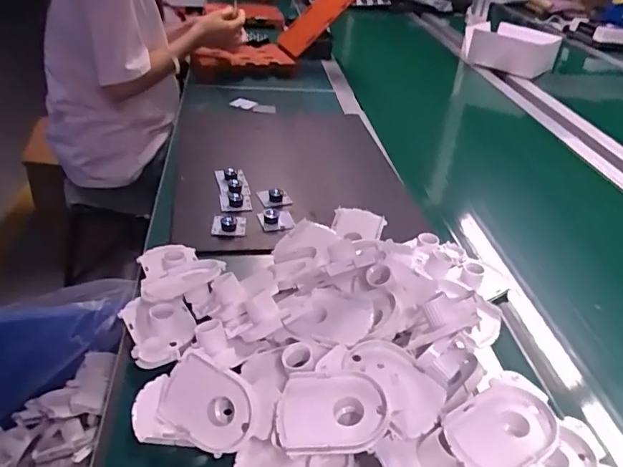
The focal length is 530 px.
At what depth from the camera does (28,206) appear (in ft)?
5.90

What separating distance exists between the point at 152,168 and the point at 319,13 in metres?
0.50

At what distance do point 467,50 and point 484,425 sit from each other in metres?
1.22

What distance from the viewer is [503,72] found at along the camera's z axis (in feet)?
4.73

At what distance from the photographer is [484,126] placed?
5.428 ft

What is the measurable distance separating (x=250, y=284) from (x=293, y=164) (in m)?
0.58

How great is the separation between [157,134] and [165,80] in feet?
0.50

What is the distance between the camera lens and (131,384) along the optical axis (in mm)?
498

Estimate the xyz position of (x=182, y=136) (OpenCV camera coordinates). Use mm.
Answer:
(-261, -197, 1081)

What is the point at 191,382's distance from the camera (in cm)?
45.3

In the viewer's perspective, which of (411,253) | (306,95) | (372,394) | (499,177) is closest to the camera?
(372,394)

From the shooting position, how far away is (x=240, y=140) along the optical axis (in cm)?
111.8

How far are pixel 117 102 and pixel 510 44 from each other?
39.46 inches

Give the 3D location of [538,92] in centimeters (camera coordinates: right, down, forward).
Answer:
(57.2, -35.4, 134.1)

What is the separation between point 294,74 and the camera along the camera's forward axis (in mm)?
1266

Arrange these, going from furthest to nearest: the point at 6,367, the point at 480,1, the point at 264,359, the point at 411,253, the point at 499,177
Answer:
the point at 499,177 > the point at 480,1 > the point at 6,367 > the point at 411,253 > the point at 264,359

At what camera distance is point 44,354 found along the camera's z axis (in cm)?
75.1

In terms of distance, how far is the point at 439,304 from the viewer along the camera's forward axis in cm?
49.1

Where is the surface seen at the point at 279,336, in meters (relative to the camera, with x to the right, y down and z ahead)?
(-0.030, 0.097, 0.499)

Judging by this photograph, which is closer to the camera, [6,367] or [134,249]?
[6,367]

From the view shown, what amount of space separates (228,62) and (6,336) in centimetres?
78.9

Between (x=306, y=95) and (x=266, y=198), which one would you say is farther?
(x=306, y=95)

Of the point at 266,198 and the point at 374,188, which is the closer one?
the point at 266,198
